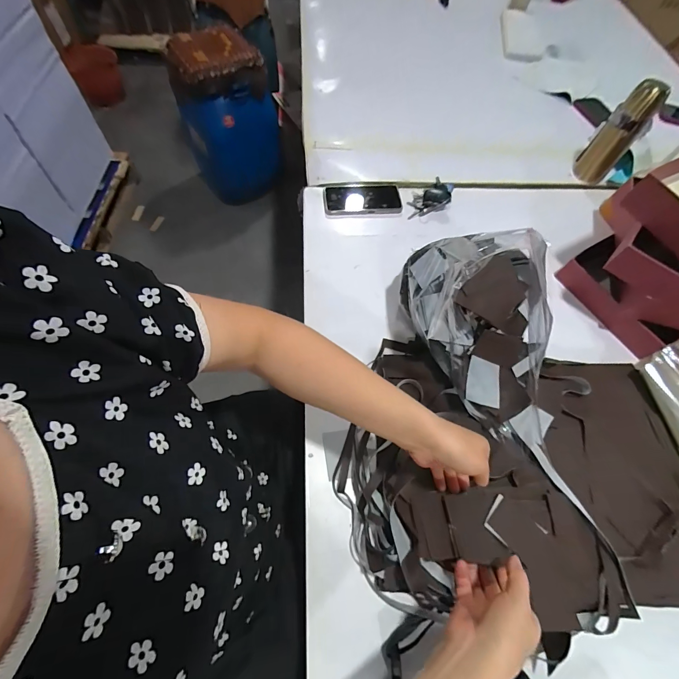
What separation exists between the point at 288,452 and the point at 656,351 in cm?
66.2

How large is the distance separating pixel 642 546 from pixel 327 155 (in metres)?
0.91

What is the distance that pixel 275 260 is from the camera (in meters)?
1.68

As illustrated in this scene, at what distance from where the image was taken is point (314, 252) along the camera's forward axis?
2.246ft

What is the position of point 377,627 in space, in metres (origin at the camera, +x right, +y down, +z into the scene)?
(0.047, 0.357, 0.421)

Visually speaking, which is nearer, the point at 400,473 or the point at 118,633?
the point at 118,633

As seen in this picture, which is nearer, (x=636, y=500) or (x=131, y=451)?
(x=131, y=451)

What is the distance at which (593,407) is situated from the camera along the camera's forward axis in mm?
525

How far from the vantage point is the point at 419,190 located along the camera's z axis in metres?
0.78

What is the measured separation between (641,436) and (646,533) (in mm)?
136

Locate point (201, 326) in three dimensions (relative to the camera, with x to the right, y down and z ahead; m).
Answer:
(-0.123, -0.011, 0.303)

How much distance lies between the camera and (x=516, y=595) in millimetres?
329

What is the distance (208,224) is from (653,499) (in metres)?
1.88

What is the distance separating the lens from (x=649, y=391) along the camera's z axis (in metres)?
0.54

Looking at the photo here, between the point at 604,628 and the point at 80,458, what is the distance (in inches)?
23.41

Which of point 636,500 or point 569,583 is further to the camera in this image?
point 636,500

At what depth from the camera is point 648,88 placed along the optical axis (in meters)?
0.70

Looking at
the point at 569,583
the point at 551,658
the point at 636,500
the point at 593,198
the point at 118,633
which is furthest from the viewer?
the point at 593,198

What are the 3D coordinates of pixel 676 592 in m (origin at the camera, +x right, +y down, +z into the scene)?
(0.434, 0.327, 0.438)

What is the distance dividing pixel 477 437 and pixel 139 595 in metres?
0.34

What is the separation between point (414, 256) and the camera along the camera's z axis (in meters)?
0.55

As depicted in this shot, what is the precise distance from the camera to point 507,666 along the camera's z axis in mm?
286

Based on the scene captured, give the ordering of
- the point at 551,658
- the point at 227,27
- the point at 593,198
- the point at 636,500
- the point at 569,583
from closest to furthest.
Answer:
the point at 551,658 < the point at 569,583 < the point at 636,500 < the point at 593,198 < the point at 227,27
